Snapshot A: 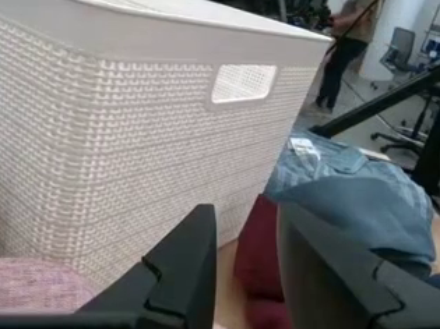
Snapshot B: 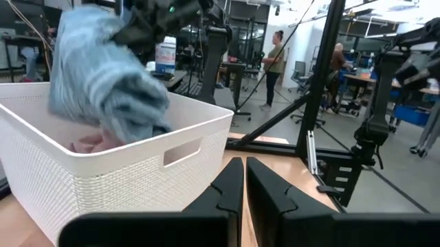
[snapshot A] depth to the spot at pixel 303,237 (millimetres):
86
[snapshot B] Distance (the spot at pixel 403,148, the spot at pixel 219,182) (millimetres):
5190
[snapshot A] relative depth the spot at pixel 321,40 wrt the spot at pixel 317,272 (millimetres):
297
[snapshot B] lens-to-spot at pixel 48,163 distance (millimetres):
257
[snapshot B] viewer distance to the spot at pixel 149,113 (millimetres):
348
